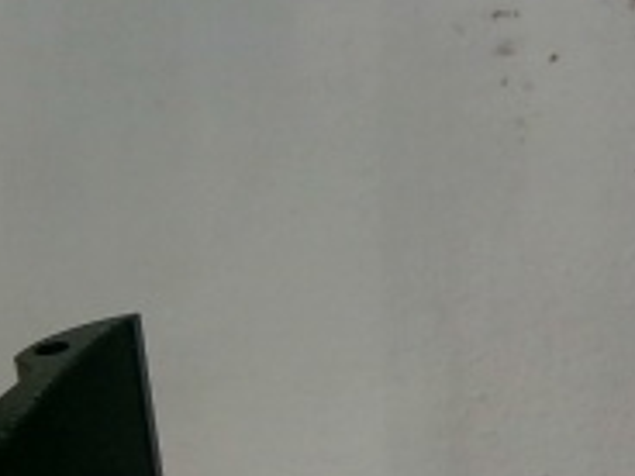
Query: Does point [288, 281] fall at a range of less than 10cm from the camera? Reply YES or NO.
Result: NO
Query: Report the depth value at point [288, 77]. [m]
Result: 0.238m
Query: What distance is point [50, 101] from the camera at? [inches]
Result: 9.8in
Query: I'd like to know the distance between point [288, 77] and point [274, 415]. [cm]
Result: 10.7cm
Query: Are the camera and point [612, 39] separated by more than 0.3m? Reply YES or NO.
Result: NO
